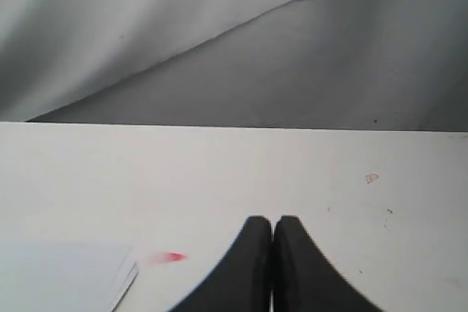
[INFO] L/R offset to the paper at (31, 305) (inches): left 8
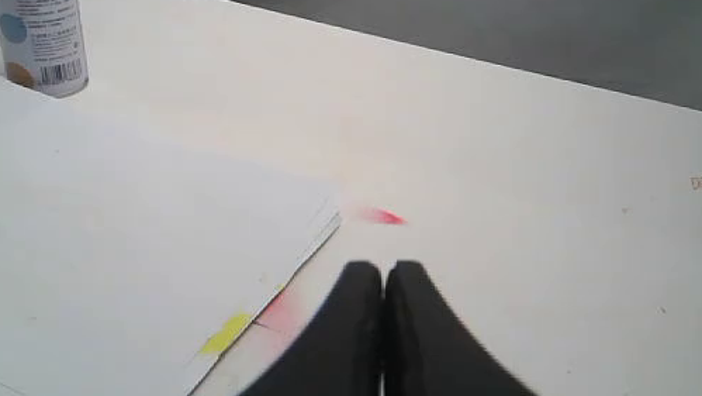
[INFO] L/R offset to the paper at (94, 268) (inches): left 6
